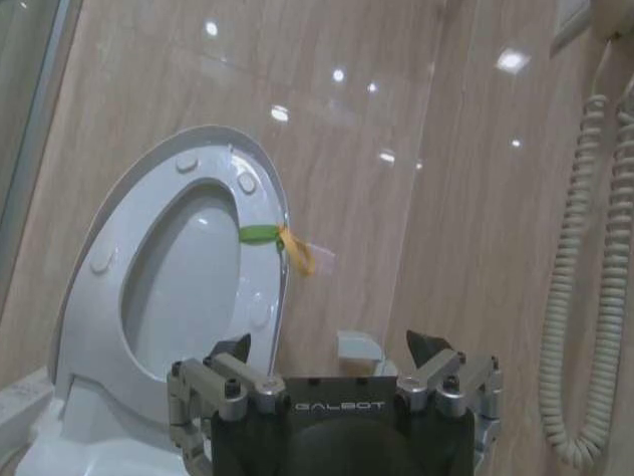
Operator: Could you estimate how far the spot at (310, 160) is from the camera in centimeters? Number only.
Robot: 96.0
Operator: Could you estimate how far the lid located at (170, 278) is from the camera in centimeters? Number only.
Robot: 64.4
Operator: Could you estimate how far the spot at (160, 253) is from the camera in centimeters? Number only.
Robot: 64.8
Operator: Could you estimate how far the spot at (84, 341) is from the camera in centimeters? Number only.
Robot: 52.4
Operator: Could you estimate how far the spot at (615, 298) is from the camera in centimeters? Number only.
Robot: 24.8
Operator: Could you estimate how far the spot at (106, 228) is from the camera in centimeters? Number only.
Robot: 61.4
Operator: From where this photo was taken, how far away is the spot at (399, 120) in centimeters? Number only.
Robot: 98.1
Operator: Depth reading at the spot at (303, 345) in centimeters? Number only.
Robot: 87.9
